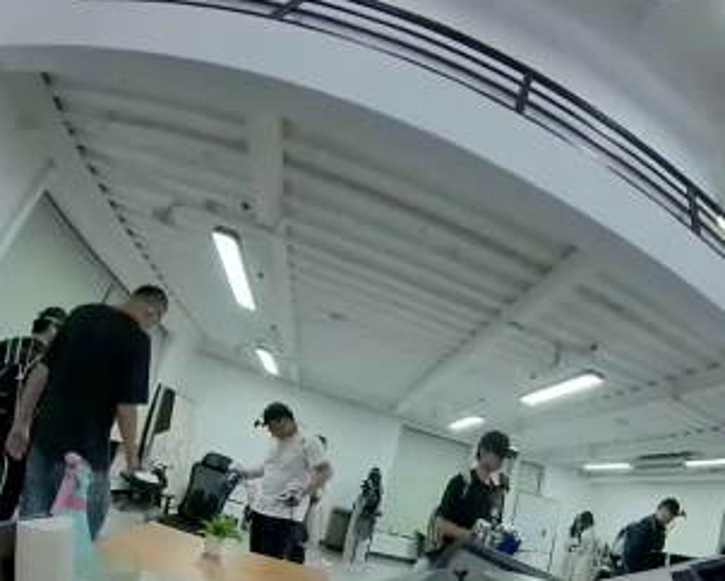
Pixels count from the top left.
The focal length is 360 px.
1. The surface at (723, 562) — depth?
10.3 cm.
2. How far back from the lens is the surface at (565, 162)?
158.7 cm.
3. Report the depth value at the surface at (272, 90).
162.7 cm.
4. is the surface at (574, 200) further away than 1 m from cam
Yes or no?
Yes.
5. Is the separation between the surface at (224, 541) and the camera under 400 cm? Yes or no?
Yes.
